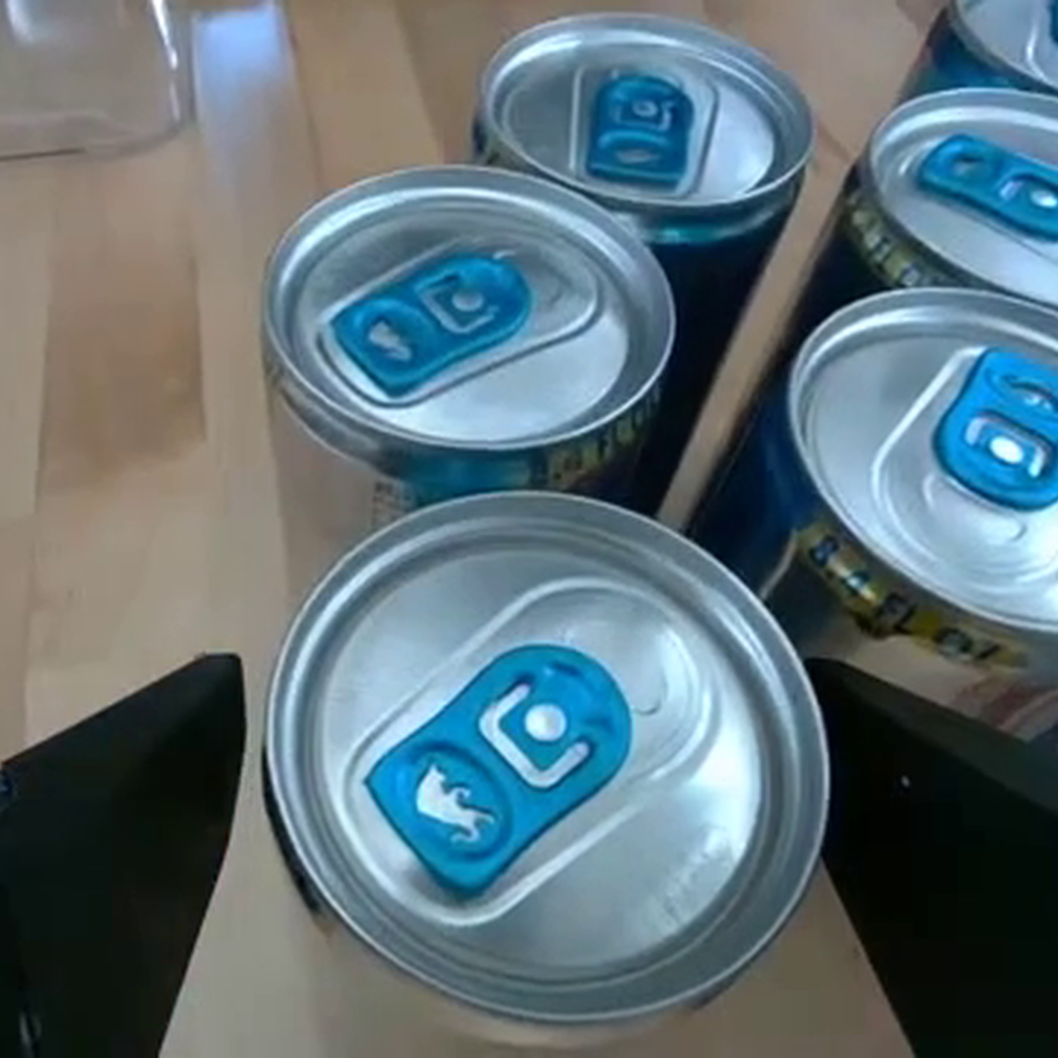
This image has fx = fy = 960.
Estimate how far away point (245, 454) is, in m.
0.274
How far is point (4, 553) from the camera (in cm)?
25.2
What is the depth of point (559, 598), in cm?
9.9
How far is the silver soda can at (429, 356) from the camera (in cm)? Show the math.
Real size ≈ 5.4 cm
Endpoints: (272, 399), (666, 292)
Size in pixels = √((666 - 272)² + (399 - 292)²) = 408 px
Depth = focal length × real size / size in pixels = 960 × 5.4 / 408 = 12.7 cm
